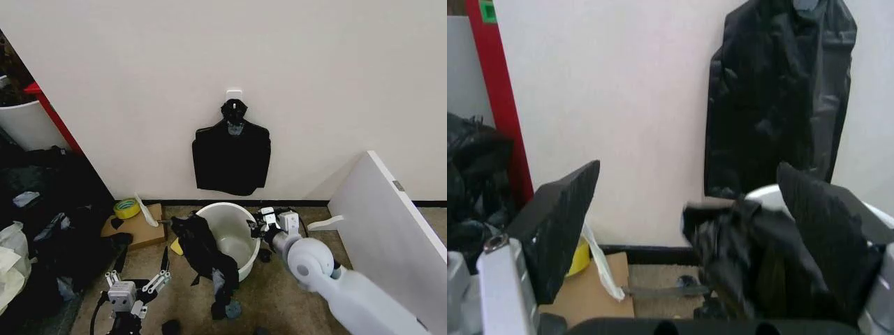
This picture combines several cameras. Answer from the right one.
Input: camera to the point at (x=661, y=44) distance pls
(in centimetres) Reply in plain English.
Output: Seen from the camera, the point at (x=661, y=44) lies at a depth of 47.8 cm.
Input: What distance separates the point at (x=650, y=282) from the camera? (in centimetres) Reply in plain English.
Output: The range from the camera to the point at (x=650, y=282) is 63.7 cm.
Input: Please determine whether the point at (x=481, y=205) is closer to the camera than the point at (x=514, y=16).
Output: No
Input: How far away does the point at (x=456, y=40) sit from the point where this was shot? (in centimetres) Reply in plain English.
Output: Along the camera's viewing axis, the point at (x=456, y=40) is 63.5 cm out.
Input: depth from camera for the point at (x=475, y=194)
(in centimetres) Reply in plain English.
Output: The estimated depth of the point at (x=475, y=194) from the camera is 60.7 cm.
Input: How far does the point at (x=626, y=223) lie from the point of view of this shot? (in centimetres) Reply in plain English.
Output: The distance from the camera to the point at (x=626, y=223) is 63.3 cm.
